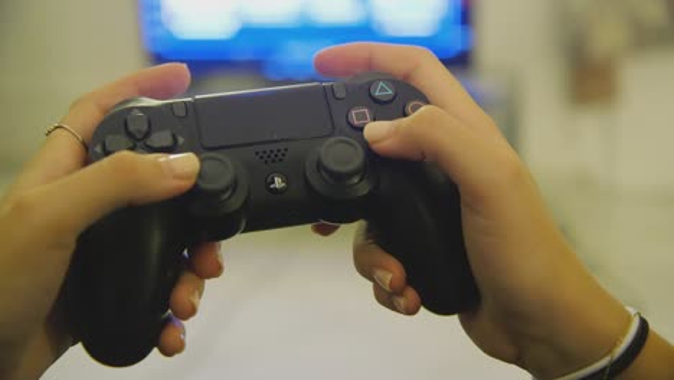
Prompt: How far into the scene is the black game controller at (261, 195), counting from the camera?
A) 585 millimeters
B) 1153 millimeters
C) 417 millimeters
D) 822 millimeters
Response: C

